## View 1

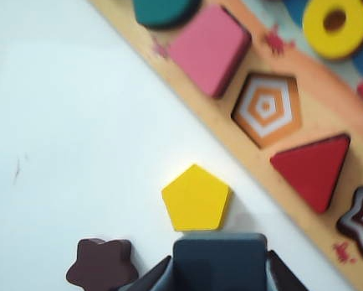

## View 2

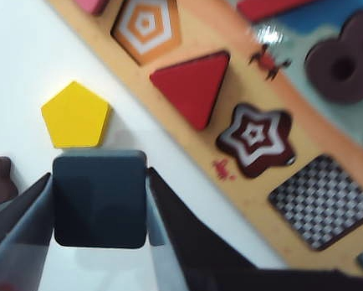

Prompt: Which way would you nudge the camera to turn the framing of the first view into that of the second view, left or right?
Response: right

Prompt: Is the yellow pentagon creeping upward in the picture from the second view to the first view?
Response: no

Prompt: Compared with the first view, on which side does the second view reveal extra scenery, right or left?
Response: right

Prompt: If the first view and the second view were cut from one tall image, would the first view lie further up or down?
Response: up

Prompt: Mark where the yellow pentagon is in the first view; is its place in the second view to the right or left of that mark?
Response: left

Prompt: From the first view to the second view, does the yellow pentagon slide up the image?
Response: yes

